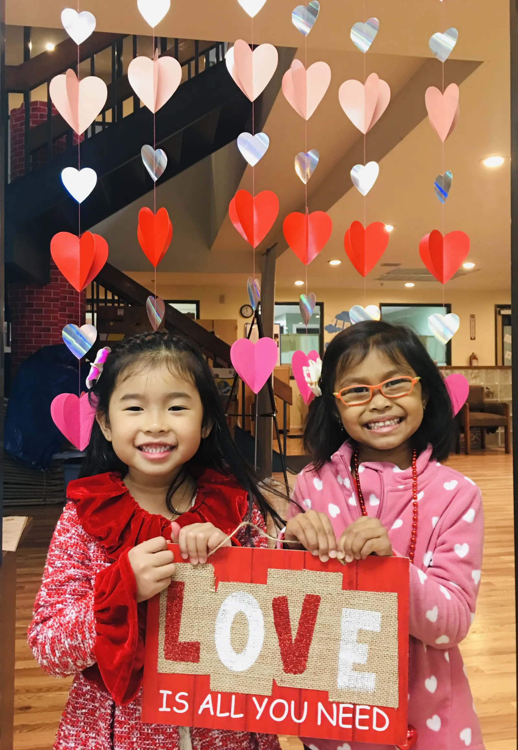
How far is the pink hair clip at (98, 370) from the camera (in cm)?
100.0
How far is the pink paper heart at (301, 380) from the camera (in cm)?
118.3
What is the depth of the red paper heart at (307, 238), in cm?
119.9
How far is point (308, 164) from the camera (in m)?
1.20
